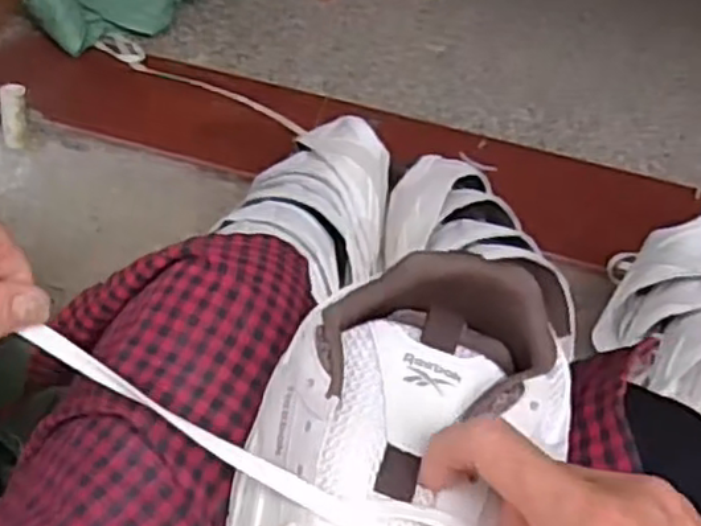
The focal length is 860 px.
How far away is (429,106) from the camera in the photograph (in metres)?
1.20

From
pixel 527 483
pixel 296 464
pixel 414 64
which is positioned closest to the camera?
pixel 527 483

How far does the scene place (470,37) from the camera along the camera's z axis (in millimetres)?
1364

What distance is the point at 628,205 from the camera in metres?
1.13

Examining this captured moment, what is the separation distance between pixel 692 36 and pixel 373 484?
4.340 ft

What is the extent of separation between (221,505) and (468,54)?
1065mm

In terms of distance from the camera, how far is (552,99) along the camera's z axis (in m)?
1.26

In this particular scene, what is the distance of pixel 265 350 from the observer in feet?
1.33

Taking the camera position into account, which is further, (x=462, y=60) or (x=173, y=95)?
(x=462, y=60)

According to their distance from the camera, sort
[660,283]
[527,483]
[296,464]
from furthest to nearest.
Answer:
[660,283]
[296,464]
[527,483]

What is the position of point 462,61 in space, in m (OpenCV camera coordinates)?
(0.161, -0.300, 1.306)

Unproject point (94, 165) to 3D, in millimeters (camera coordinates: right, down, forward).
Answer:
(-317, -121, 1028)

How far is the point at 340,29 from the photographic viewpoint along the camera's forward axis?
132.8cm

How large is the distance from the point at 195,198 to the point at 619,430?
70.3cm

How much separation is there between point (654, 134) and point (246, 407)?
1.00 meters

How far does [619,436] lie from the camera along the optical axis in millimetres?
392

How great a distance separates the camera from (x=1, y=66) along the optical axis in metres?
1.10

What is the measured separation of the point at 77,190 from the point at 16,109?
132 millimetres

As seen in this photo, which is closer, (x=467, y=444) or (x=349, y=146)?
(x=467, y=444)

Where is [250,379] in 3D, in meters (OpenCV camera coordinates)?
(-0.047, 0.054, 0.395)

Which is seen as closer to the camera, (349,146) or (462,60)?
(349,146)

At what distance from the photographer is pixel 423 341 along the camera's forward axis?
1.208ft

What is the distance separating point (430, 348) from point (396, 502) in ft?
0.22
